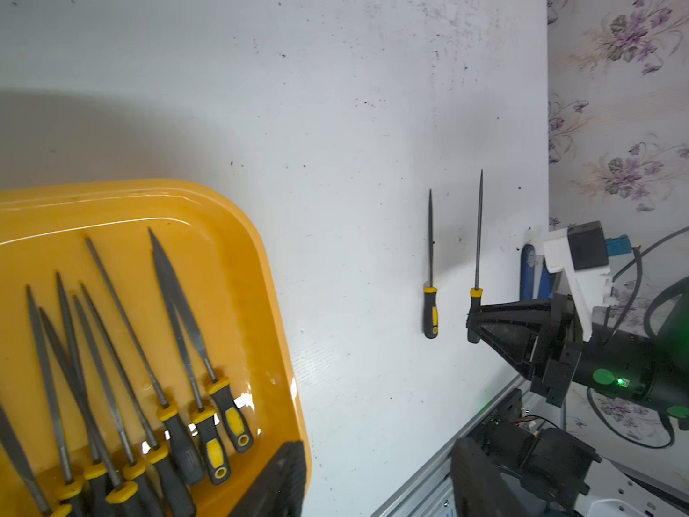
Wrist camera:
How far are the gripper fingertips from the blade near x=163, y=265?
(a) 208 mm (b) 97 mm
a
